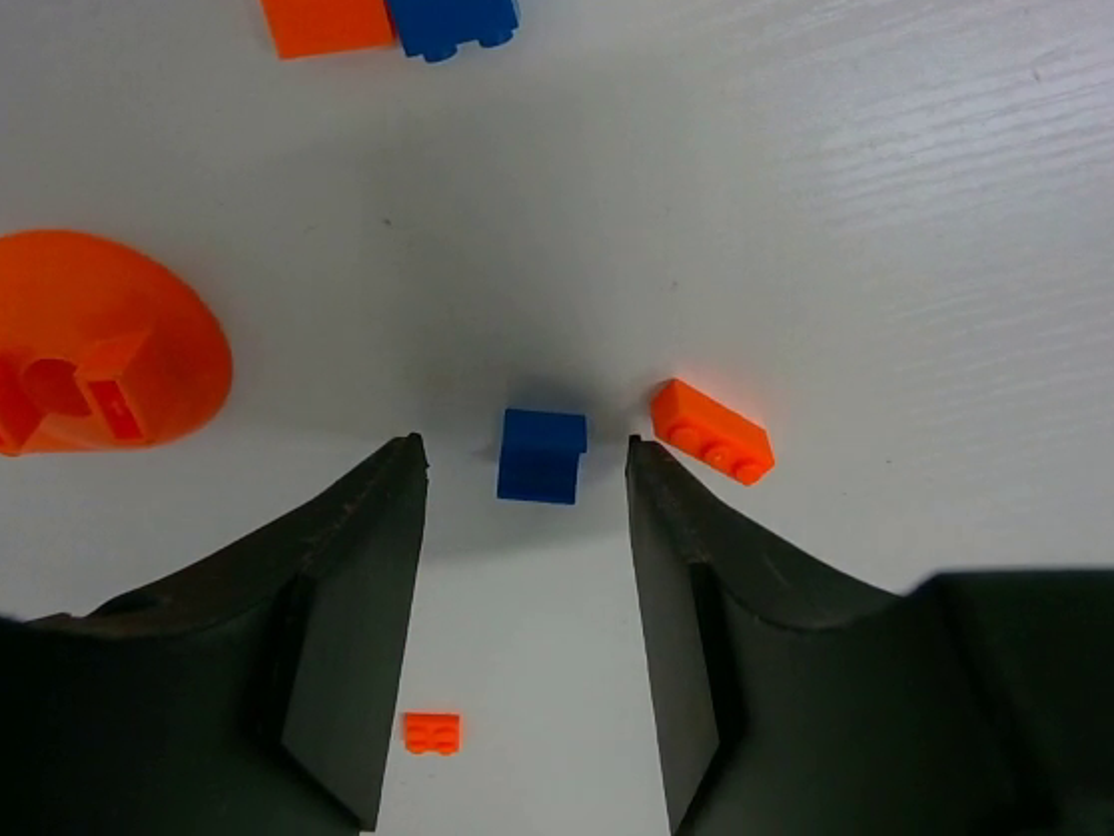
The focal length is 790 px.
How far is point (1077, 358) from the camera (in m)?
0.143
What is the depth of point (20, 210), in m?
0.125
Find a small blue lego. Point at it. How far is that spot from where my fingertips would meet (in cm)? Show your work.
Where the fingertips would meet: pixel (523, 455), depth ≈ 14.9 cm
Small blue lego: pixel (544, 445), depth ≈ 14.6 cm
Forward = object depth - fingertip depth = 14.6 - 14.9 = -0.3 cm
Right of the fingertips ≈ 0.4 cm
Down from the fingertips ≈ -0.2 cm
Distance = √(forward² + right² + down²) = √((-0.3)² + 0.4² + (-0.2)²) = 0.5 cm
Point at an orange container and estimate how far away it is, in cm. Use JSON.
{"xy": [86, 348], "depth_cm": 13.0}
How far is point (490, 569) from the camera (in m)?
0.180
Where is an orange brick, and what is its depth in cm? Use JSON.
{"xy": [326, 8], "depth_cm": 10.2}
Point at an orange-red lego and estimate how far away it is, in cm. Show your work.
Position in the image: (691, 421)
Edge pixels: (654, 401), (772, 464)
Span in pixels = √((772 - 654)² + (464 - 401)²) = 134 px
True span ≈ 2.4 cm
Distance from the camera = focal length · true span / span in pixels = 790 · 2.4 / 134 = 14.1 cm
